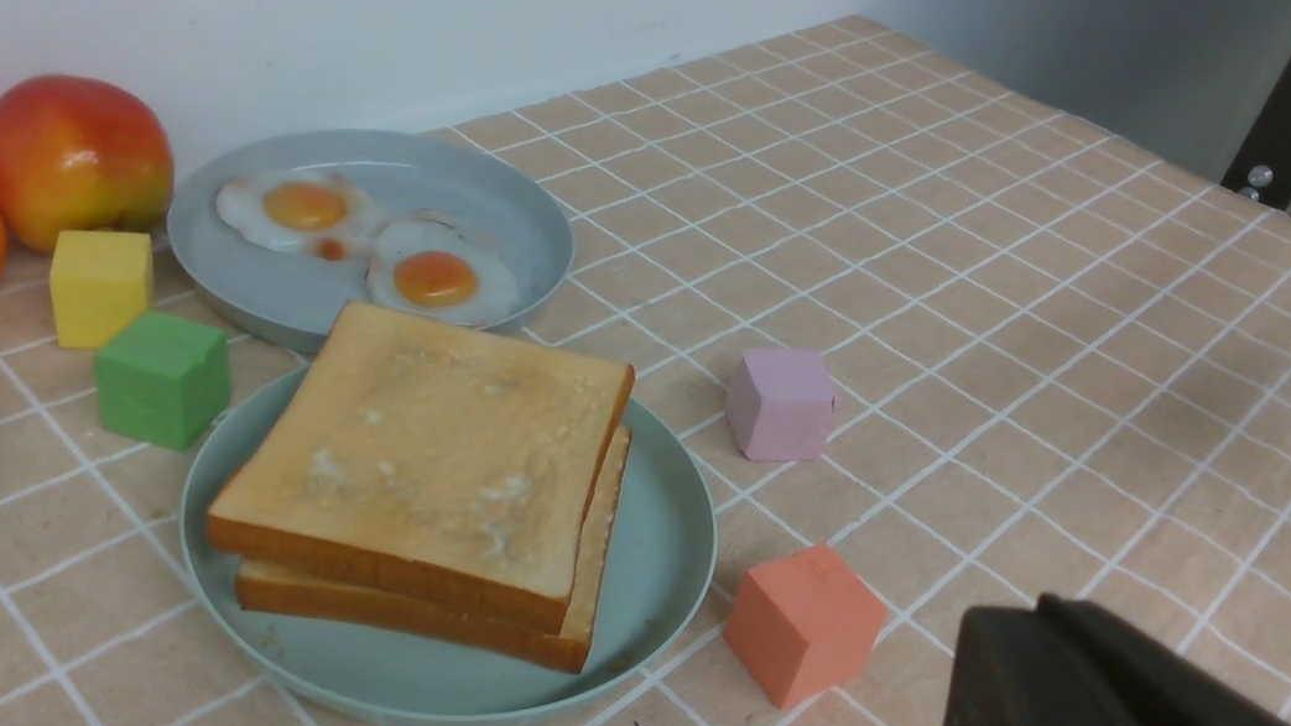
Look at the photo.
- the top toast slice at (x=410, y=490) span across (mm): 110
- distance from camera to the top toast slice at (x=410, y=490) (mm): 368
